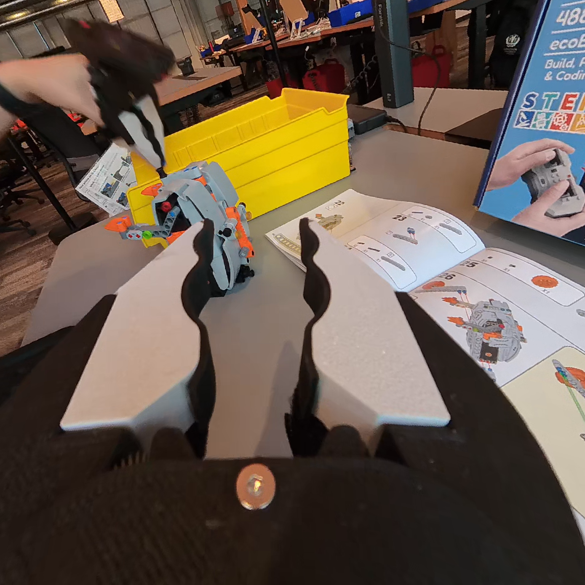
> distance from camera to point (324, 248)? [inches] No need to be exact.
4
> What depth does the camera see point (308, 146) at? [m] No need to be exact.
0.40
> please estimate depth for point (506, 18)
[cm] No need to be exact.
197
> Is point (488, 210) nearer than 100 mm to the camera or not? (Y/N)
N
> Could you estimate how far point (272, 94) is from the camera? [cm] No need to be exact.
410
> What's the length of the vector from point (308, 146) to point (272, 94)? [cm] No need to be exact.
442
